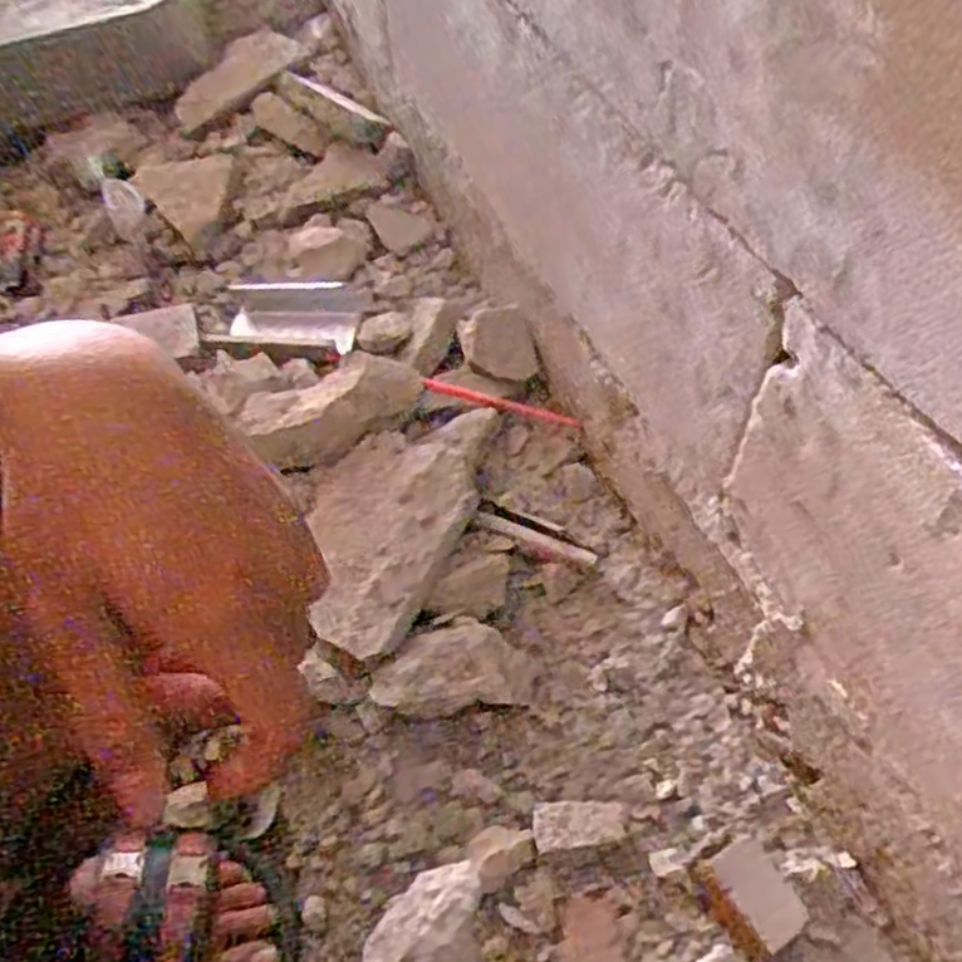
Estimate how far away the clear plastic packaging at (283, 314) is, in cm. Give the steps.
Opposite edges: (203, 337), (353, 349)
Physical size ≈ 15.5 cm
Size in the image = √((353 - 203)² + (349 - 337)²) = 150 px
Focal length ≈ 880 px
Depth = focal length · physical size / size in the image = 880 · 15.5 / 150 = 90.9 cm
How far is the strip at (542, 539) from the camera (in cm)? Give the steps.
Opposite edges: (476, 518), (597, 564)
Physical size ≈ 11.2 cm
Size in the image = √((597 - 476)² + (564 - 518)²) = 129 px
Depth = focal length · physical size / size in the image = 880 · 11.2 / 129 = 76.4 cm
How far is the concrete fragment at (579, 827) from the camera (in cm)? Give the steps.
Opposite edges: (532, 831), (627, 817)
Physical size ≈ 7.0 cm
Size in the image = √((627 - 532)² + (831 - 817)²) = 96 px
Depth = focal length · physical size / size in the image = 880 · 7.0 / 96 = 64.2 cm
